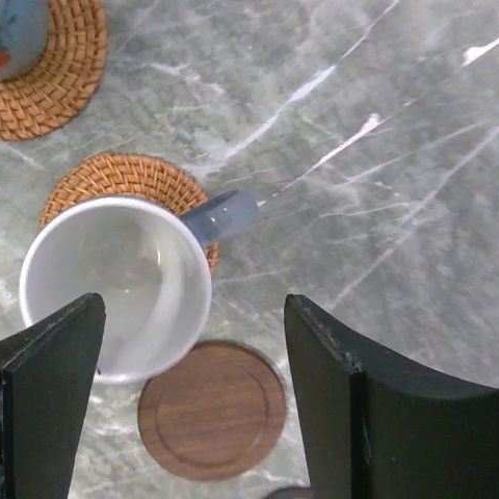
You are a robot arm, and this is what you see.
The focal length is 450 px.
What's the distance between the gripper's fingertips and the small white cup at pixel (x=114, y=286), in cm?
11.9 cm
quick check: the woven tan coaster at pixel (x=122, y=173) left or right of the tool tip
left
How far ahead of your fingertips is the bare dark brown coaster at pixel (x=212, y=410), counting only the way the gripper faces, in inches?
0.7 in
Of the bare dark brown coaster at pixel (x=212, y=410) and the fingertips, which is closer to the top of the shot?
the fingertips
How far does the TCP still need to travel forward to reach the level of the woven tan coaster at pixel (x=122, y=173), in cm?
10.7 cm
